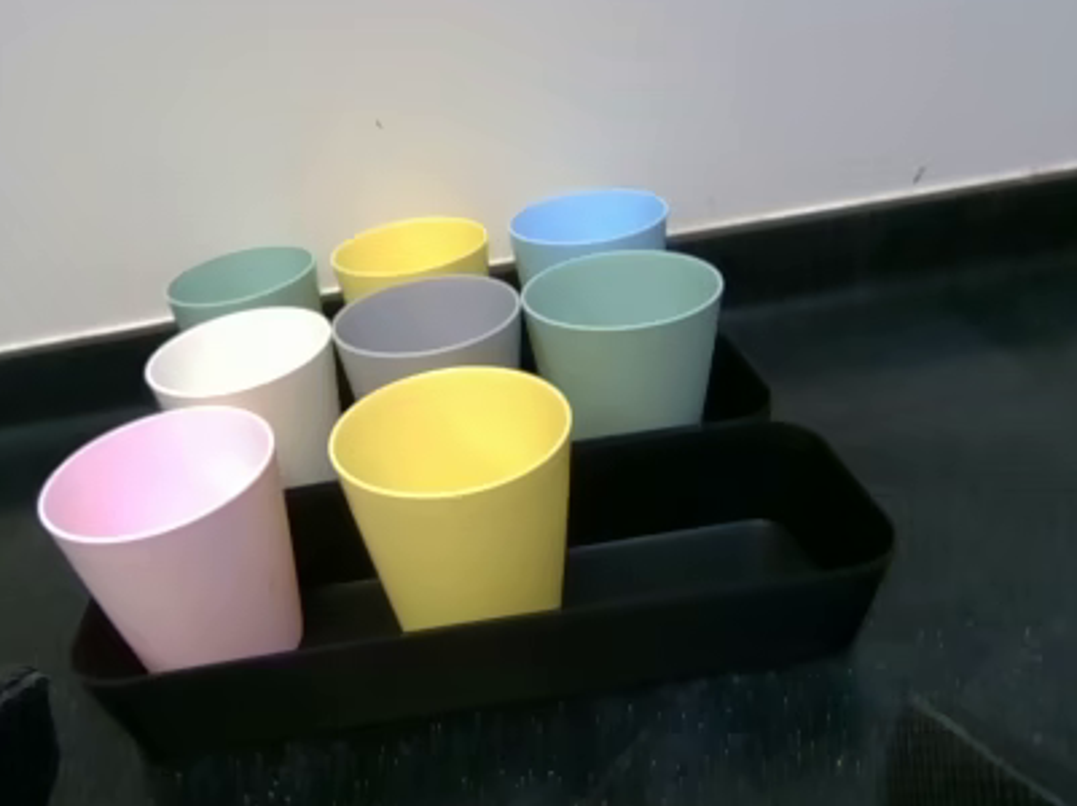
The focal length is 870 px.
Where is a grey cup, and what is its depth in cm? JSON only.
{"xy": [425, 326], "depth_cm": 39.3}
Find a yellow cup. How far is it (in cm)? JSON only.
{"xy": [449, 450], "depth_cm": 31.8}
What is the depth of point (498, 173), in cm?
49.4
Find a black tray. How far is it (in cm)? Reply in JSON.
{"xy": [729, 533], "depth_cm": 34.6}
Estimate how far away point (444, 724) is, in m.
0.291
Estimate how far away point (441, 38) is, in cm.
45.6
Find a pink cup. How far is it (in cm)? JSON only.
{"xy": [162, 501], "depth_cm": 31.8}
